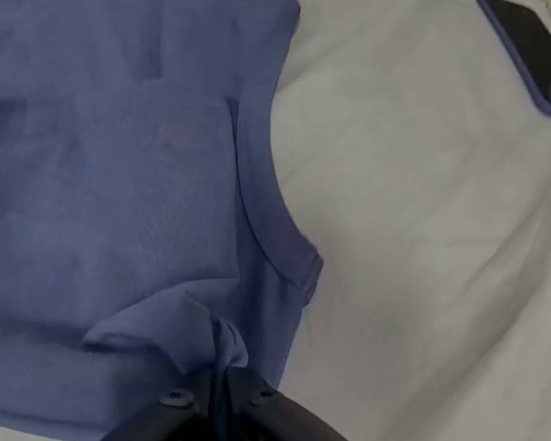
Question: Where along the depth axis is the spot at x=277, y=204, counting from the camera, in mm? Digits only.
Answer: 170

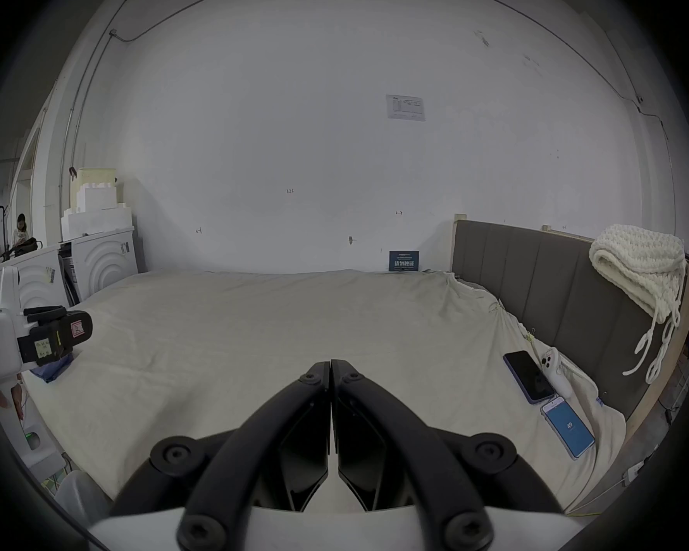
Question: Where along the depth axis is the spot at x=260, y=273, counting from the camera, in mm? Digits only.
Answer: 1284

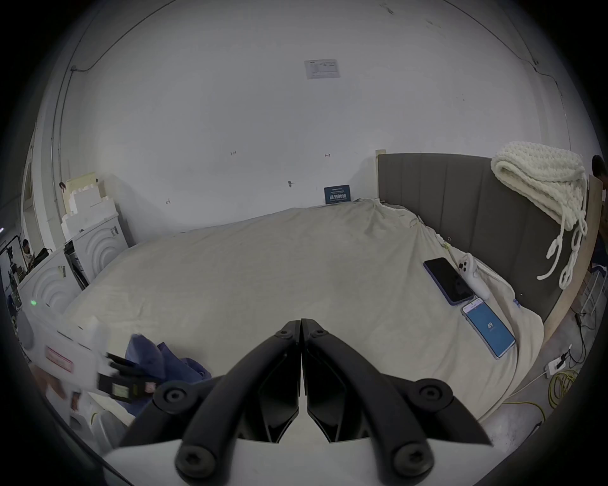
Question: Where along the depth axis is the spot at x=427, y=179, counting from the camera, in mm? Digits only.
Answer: 559

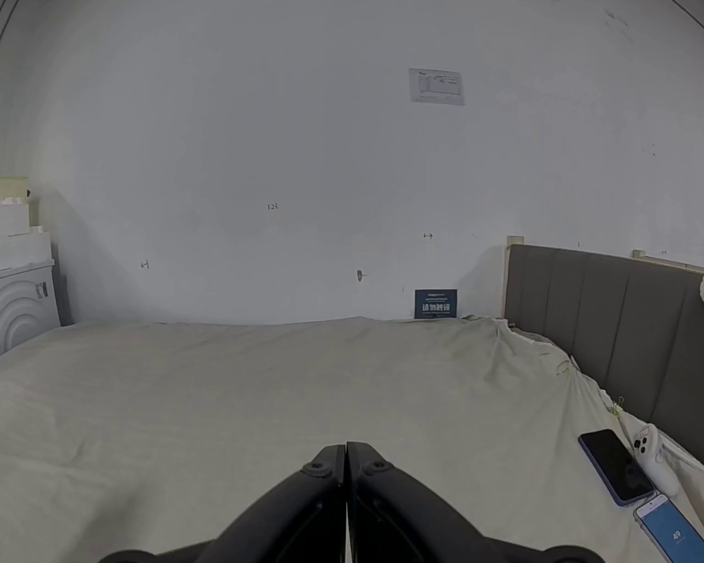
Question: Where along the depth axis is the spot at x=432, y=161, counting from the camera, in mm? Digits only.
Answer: 1162

